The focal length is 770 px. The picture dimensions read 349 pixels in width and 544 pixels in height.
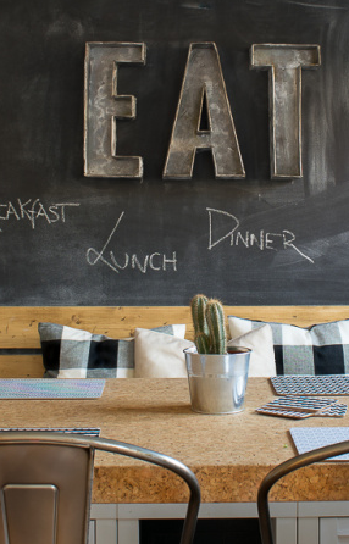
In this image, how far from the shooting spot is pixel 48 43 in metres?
2.90

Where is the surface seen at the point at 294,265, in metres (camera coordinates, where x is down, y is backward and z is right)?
(-0.03, -2.94, 0.46)

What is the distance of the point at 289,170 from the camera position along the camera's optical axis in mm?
2868

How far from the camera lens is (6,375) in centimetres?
291

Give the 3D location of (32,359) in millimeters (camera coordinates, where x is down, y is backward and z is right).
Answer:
(323, -2937, -531)

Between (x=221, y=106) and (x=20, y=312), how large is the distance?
1.09 meters

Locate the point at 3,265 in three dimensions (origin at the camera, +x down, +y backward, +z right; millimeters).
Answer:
(-28, -2942, -648)

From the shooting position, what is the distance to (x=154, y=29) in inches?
114

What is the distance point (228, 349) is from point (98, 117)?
1.51 m

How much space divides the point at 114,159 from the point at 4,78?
1.74 ft

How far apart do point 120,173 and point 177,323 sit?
60cm

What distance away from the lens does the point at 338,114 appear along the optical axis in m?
2.91

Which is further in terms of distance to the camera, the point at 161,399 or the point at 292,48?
the point at 292,48

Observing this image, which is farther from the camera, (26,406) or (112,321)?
(112,321)

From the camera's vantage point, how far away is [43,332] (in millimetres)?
2767

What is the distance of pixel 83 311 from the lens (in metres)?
2.92

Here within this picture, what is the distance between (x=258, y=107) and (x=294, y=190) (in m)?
0.35

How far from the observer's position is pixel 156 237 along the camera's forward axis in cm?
294

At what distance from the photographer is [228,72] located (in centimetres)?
290

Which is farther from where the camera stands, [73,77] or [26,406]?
[73,77]

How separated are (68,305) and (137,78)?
0.90m
